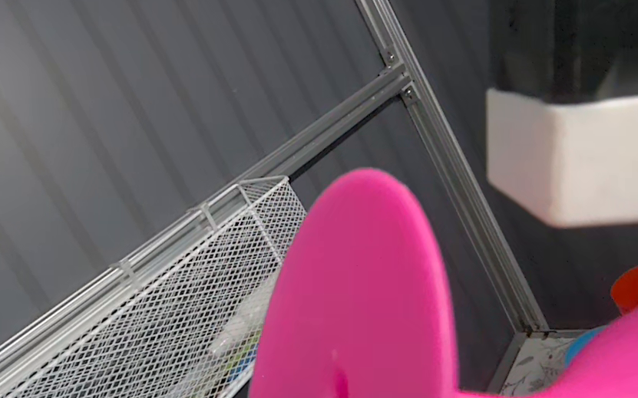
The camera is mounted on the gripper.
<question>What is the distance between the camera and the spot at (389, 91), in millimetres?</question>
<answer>Roughly 772 millimetres.</answer>
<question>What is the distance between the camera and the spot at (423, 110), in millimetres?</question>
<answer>Roughly 820 millimetres.</answer>
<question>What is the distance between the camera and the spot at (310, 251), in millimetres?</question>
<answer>Roughly 103 millimetres.</answer>
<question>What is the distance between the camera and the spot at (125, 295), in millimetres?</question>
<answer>Roughly 461 millimetres.</answer>
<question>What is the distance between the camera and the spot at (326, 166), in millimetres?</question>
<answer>Roughly 690 millimetres.</answer>
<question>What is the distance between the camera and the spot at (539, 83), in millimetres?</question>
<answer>Roughly 87 millimetres.</answer>
